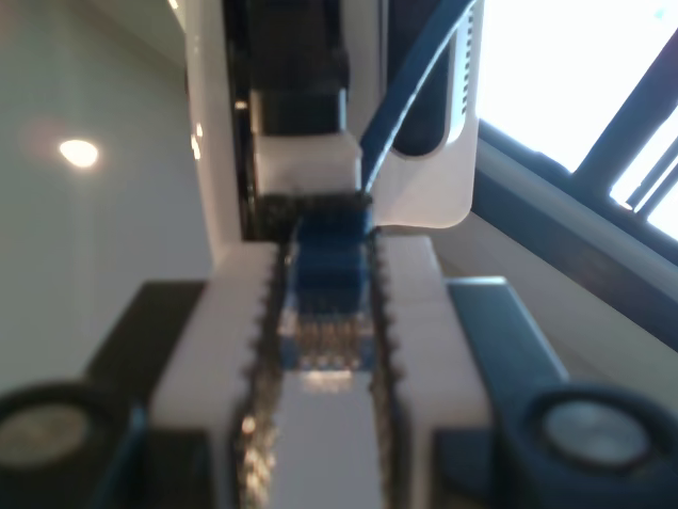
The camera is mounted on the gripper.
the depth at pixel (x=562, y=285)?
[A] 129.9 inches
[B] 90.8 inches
A
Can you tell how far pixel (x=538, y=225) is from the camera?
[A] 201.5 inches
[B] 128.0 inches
B
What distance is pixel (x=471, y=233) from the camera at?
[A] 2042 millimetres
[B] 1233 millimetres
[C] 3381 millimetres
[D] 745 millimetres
C
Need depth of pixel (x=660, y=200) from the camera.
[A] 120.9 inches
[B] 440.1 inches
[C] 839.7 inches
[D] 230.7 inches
A
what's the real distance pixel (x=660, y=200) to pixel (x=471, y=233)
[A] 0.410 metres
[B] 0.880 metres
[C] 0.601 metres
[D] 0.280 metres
B
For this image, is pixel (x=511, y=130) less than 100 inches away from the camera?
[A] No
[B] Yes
A
